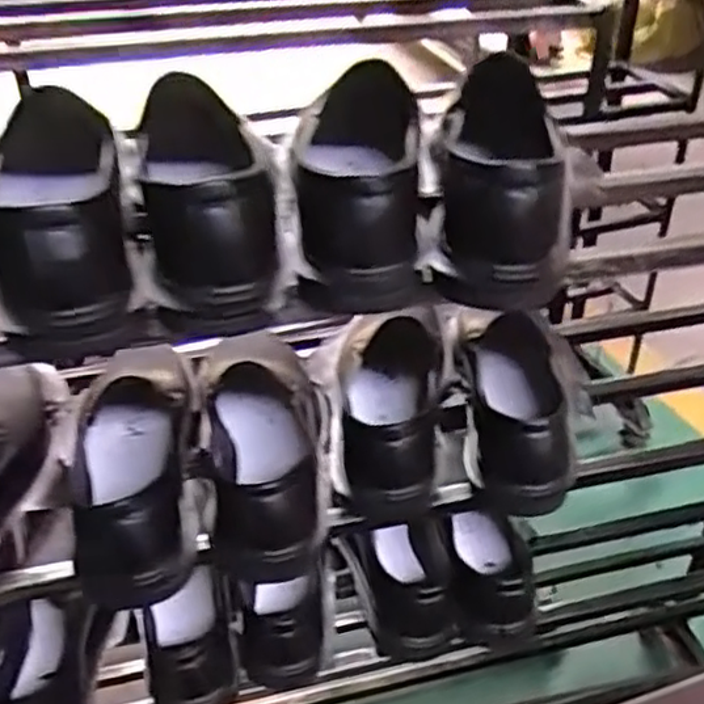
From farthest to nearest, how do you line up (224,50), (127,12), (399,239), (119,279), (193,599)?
1. (127,12)
2. (224,50)
3. (193,599)
4. (399,239)
5. (119,279)

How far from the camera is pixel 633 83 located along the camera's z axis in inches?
67.99

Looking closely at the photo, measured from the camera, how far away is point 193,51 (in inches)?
37.08

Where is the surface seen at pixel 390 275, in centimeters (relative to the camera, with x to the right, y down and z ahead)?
(2.4, -4.6, 52.2)

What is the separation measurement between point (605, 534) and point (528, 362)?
26.5 centimetres

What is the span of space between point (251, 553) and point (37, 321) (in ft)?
0.796

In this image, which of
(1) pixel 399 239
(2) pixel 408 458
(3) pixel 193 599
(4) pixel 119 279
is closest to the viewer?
(4) pixel 119 279

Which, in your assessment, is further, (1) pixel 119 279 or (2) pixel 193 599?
(2) pixel 193 599

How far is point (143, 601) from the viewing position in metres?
0.606

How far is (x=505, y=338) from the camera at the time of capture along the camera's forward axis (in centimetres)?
84.6

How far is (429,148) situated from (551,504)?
315mm

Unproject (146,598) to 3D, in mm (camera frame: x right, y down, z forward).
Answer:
(-154, 185, 604)

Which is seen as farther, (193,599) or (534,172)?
(193,599)

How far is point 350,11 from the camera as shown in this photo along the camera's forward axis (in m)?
1.057

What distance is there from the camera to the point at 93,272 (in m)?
0.482

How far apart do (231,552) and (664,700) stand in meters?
0.357

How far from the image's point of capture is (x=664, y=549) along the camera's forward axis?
4.017 ft

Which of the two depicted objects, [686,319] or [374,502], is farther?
[686,319]

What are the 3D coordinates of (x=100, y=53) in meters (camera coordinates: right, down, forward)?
(-0.262, -0.309, 0.907)

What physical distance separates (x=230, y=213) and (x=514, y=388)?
491 mm

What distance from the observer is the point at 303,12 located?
1.066m

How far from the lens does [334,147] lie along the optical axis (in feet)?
2.260

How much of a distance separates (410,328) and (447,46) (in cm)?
45.8
